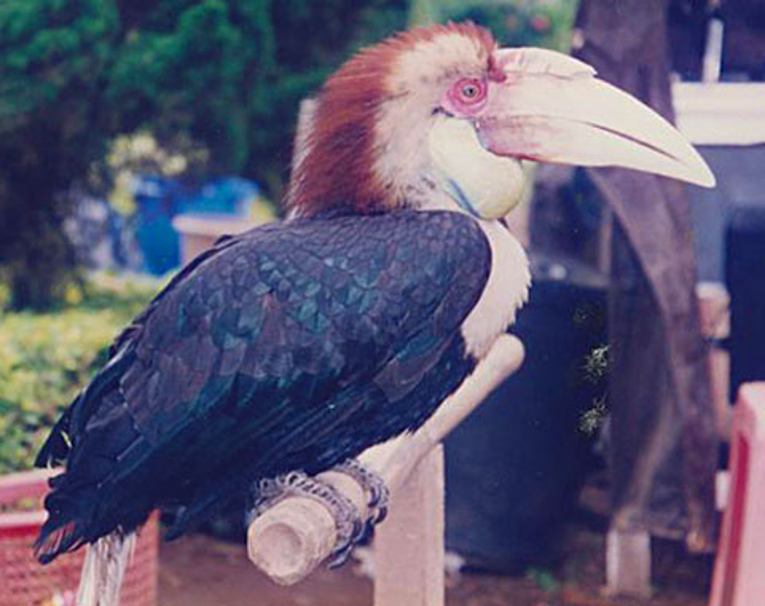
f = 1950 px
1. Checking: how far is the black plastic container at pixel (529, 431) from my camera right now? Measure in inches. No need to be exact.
107
